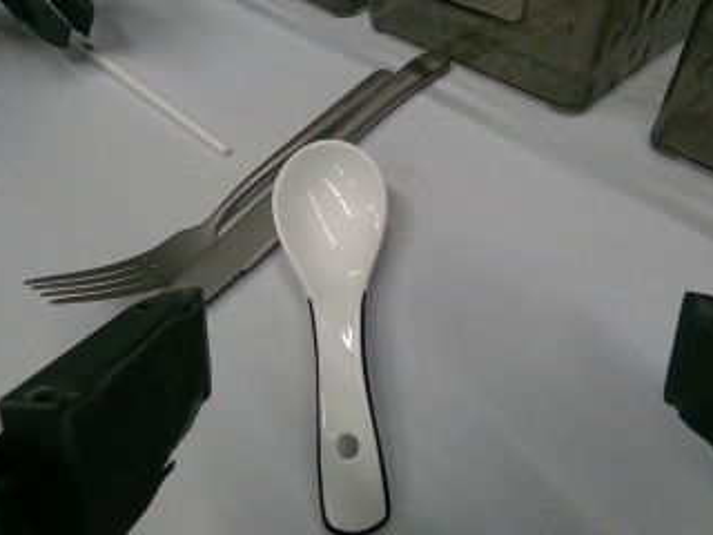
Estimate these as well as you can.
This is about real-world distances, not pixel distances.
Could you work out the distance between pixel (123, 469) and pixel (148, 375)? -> About 1.2 centimetres.
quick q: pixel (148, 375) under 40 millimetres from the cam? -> No.
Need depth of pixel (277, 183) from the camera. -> About 18.4 centimetres.
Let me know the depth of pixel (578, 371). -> About 13.9 centimetres.
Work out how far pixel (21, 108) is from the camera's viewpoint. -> About 28.9 centimetres.
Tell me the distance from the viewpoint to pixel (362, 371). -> About 14.2 centimetres.
